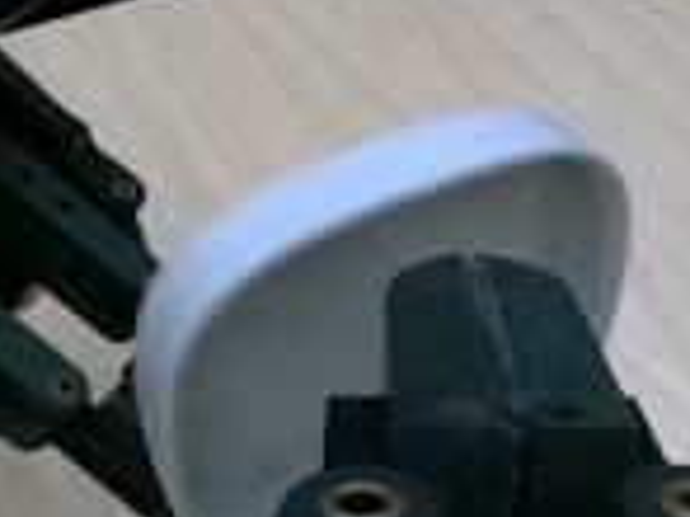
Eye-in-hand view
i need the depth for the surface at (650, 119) Roughly 41.3 cm
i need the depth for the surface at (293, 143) Roughly 40.5 cm
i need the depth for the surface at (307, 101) Roughly 42.2 cm
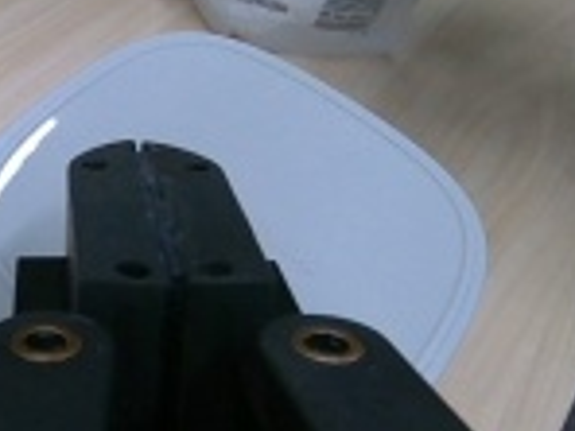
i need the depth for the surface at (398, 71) Roughly 36.6 cm
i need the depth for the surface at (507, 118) Roughly 36.9 cm
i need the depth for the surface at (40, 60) Roughly 30.1 cm
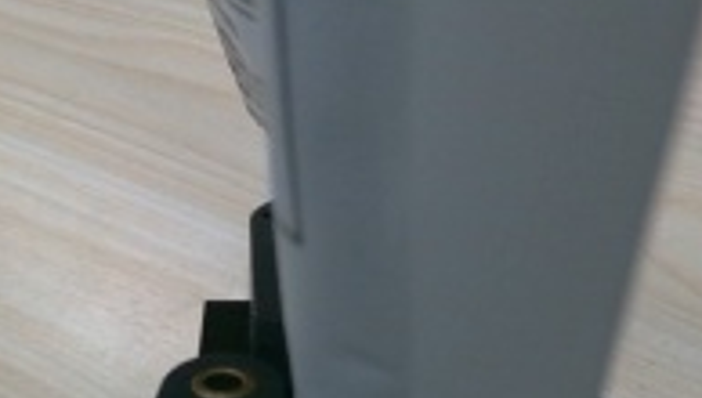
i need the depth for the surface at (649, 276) Roughly 19.4 cm
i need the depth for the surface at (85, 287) Roughly 18.6 cm
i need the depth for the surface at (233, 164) Roughly 21.5 cm
